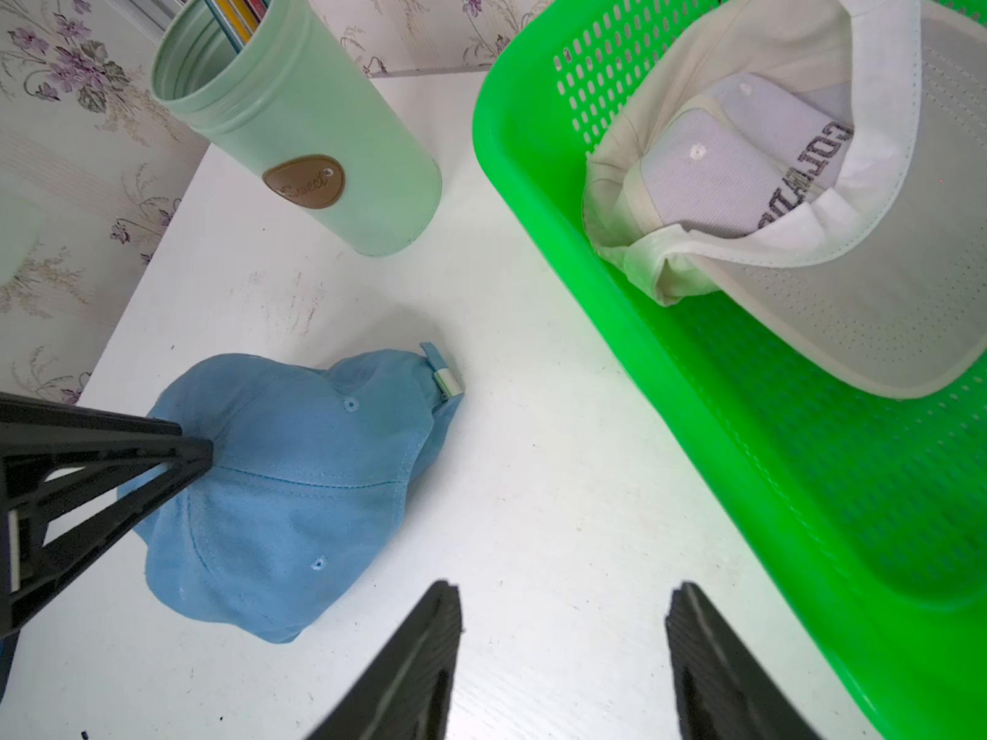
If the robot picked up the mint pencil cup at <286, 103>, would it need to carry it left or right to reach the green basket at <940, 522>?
Right
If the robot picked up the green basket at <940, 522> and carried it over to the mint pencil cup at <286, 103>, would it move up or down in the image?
Up
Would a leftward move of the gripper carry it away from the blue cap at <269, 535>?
No
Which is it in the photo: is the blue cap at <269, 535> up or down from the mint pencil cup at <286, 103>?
Down
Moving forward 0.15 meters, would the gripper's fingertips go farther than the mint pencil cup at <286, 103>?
No
